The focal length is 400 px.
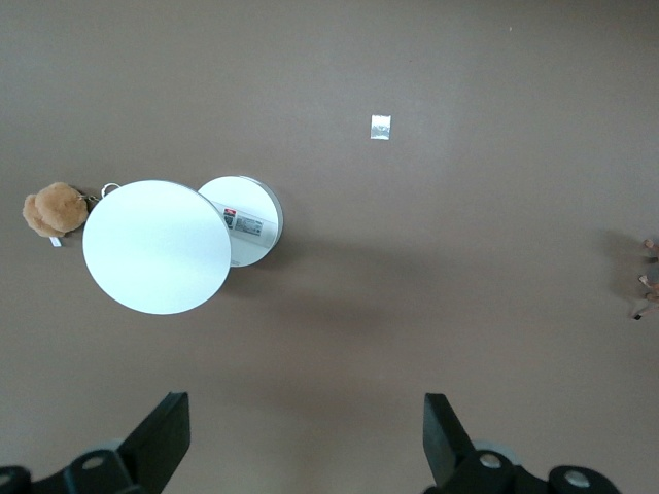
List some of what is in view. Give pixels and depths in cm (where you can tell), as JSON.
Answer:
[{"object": "orange-brown plush", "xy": [55, 209], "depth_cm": 51.2}, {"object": "white round stand", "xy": [155, 246], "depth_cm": 33.0}, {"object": "lion statue", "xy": [648, 289]}]

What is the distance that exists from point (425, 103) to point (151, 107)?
35.2 cm

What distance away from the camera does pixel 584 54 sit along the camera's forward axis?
48.4 centimetres

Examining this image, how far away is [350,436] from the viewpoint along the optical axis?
604 mm

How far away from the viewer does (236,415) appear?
0.603 meters

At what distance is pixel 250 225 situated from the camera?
514mm

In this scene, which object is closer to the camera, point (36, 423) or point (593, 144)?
point (593, 144)

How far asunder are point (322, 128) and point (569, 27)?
32.2cm

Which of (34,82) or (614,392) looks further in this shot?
(614,392)

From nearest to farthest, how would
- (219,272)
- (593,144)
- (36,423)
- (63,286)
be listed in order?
1. (219,272)
2. (593,144)
3. (63,286)
4. (36,423)

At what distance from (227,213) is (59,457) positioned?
495 millimetres

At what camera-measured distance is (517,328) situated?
56.0 cm

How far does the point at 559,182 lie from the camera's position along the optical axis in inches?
20.36

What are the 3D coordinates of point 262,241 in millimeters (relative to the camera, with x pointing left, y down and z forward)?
(91, -13, 513)

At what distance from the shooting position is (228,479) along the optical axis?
0.627m

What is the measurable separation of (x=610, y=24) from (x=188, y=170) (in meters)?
0.553

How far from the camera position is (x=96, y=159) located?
20.91 inches

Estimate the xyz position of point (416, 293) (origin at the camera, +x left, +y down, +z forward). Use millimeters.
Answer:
(-116, 59, 555)
